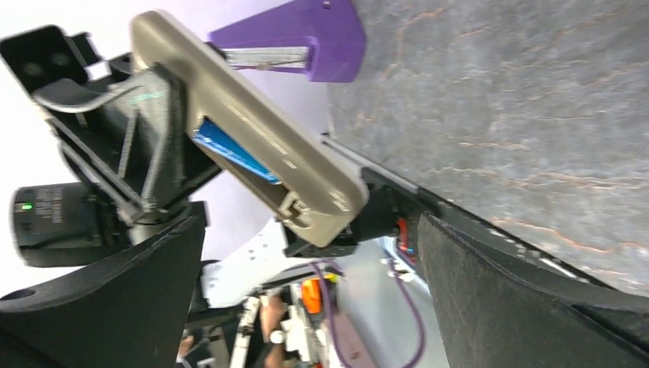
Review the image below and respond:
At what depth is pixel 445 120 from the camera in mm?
359

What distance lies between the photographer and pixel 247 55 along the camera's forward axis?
483 millimetres

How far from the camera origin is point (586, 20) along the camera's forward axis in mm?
215

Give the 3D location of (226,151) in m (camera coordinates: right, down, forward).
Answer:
(-0.043, -0.014, 0.160)

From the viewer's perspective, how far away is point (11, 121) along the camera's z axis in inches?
22.99

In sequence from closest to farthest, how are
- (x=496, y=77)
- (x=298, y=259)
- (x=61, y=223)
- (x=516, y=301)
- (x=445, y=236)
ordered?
1. (x=516, y=301)
2. (x=445, y=236)
3. (x=61, y=223)
4. (x=496, y=77)
5. (x=298, y=259)

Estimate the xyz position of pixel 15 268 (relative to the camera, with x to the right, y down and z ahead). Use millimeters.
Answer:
(-564, 154, 652)

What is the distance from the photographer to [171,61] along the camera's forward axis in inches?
6.16

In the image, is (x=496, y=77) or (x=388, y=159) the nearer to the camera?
(x=496, y=77)

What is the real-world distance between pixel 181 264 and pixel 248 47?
0.413m

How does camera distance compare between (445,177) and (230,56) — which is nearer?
(445,177)

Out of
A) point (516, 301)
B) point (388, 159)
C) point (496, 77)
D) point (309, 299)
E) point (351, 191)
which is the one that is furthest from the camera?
point (309, 299)

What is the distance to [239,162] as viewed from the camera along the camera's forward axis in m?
0.161

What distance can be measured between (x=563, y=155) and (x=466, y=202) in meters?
0.115

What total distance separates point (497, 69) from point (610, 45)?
0.276 feet

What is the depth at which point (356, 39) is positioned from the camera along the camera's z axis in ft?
1.597

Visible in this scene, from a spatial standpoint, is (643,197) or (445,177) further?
(445,177)

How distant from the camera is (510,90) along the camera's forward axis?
277 millimetres

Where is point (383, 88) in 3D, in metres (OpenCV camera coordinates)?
(0.074, -0.120, 0.468)

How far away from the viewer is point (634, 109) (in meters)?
0.201

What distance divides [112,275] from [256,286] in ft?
1.492

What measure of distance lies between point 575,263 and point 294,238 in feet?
0.909

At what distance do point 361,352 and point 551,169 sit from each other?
0.581m
